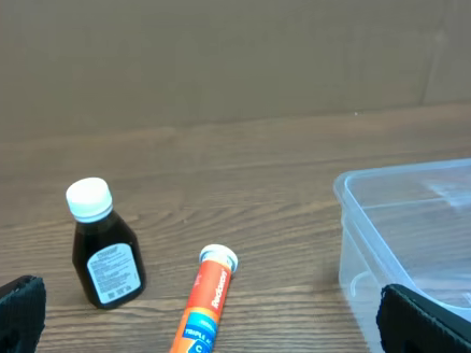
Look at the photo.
On which side of the dark bottle at column 108, row 259, right or left as the camera sees it, should a brace go so it doesn't tip when the gripper pulls it sideways?
Right.
If a crop box centered on the dark bottle at column 108, row 259 were slid until it was centered on the orange tube, would it slide left or right?
Right.
Suppose a fan blew on the white cap at column 88, row 197 from the side that faces away from the centre of the picture. Which way would it get pushed, left or right?
Right.
If someone said the camera shows the white cap at column 88, row 197 on the gripper's right, would you disagree or agree?
Disagree.
With y pointing up, when moving the mouse from the dark bottle at column 108, row 259 to the orange tube, is the vertical offset positive or negative?
Negative.
